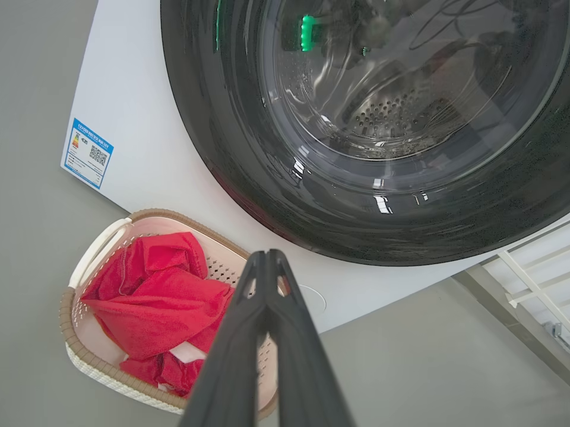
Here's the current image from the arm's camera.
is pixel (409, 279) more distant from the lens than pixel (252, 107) Yes
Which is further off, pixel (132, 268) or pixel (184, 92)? Pixel (132, 268)
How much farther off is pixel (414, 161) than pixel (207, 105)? Roughly 2.3 in
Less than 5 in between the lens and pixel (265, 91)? No
